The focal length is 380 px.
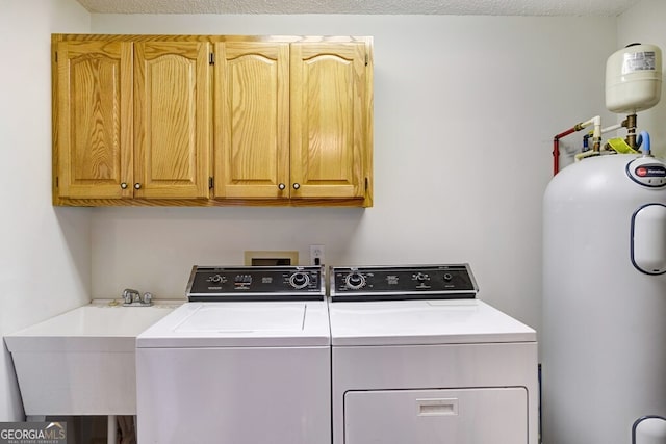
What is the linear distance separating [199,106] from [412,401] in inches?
60.2

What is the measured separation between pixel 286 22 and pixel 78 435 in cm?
243

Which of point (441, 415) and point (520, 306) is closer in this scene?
point (441, 415)

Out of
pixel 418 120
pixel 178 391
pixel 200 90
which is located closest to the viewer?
pixel 178 391

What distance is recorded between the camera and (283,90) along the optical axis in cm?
175

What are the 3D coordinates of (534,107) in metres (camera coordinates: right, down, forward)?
(1.13, -0.64, 2.11)

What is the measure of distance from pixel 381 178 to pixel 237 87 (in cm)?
89

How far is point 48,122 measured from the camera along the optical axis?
5.70 ft

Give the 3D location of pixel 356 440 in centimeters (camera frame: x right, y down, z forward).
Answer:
(8, 74, 127)

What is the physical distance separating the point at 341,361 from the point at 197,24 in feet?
6.27

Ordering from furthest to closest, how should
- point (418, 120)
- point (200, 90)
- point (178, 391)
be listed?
1. point (418, 120)
2. point (200, 90)
3. point (178, 391)

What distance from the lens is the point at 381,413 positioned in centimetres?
127

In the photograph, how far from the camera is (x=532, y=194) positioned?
212 centimetres

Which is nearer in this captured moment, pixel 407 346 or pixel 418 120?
pixel 407 346

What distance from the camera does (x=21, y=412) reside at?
1.55m

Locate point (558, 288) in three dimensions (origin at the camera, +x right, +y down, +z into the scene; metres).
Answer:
(1.03, 0.31, 1.73)

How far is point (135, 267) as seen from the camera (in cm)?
209

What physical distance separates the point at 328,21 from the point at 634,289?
1.93 m

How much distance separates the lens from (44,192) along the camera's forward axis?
5.63 ft

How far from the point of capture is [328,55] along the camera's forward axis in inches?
69.1

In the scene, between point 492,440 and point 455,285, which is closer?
point 492,440

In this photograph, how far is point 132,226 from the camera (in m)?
2.09

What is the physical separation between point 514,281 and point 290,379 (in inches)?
57.8
